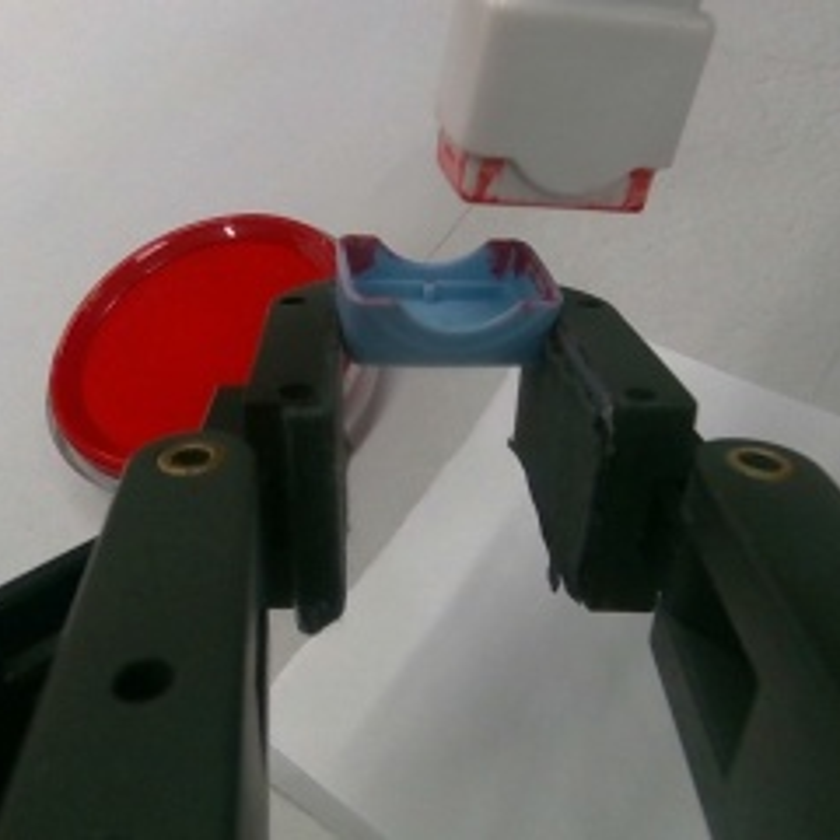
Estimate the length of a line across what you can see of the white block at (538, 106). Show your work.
Real span: about 2.7 cm
Edge pixels: (439, 106), (691, 106)
Span in pixels = 691 - 439 = 252 px
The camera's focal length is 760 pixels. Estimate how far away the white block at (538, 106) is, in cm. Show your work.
Depth = focal length * real span / span in pixels = 760 * 2.7 / 252 = 8.1 cm
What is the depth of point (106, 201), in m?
0.24
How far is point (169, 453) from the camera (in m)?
0.08
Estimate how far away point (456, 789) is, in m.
0.12
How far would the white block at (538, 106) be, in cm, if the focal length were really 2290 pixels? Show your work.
Depth = focal length * real span / span in pixels = 2290 * 2.7 / 252 = 24.5 cm
